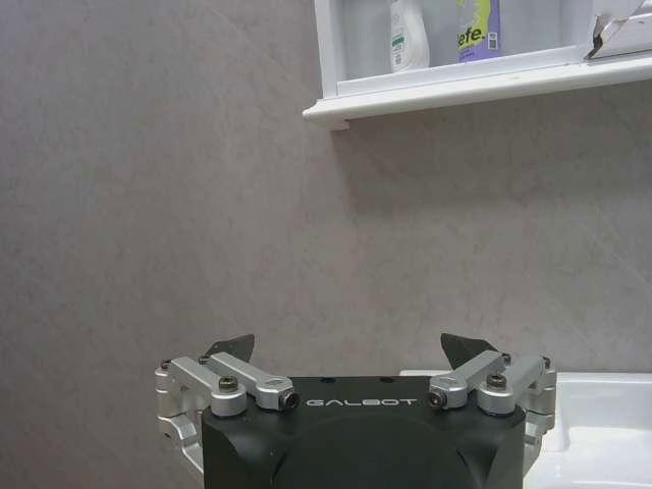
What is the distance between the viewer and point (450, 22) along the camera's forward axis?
515mm

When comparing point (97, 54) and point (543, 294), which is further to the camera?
point (97, 54)

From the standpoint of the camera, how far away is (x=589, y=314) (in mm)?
545

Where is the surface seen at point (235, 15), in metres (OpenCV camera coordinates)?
(-0.135, -0.344, 0.584)

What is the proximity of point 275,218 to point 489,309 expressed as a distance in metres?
0.346

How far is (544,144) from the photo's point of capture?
518 mm

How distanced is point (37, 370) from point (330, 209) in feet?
2.293

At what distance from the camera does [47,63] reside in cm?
67.3

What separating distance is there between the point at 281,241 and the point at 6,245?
563mm

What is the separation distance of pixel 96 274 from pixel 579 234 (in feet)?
2.586

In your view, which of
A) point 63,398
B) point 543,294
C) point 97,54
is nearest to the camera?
point 543,294

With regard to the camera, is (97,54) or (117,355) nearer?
(97,54)

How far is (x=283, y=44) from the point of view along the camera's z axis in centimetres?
57.5

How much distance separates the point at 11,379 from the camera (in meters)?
0.826

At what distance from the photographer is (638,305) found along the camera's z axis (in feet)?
1.733

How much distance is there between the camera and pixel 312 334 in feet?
2.132

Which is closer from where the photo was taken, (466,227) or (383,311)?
(466,227)

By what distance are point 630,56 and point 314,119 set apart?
0.324 m

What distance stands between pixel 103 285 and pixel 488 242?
66.4 centimetres

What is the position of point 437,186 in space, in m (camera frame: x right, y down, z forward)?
(0.154, -0.088, 0.560)

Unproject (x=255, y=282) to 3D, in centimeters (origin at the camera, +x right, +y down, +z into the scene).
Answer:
(-11.9, 5.4, 65.7)

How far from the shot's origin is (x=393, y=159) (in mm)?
567

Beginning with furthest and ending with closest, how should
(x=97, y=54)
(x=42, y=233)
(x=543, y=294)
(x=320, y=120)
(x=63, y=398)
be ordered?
(x=63, y=398) → (x=42, y=233) → (x=97, y=54) → (x=543, y=294) → (x=320, y=120)
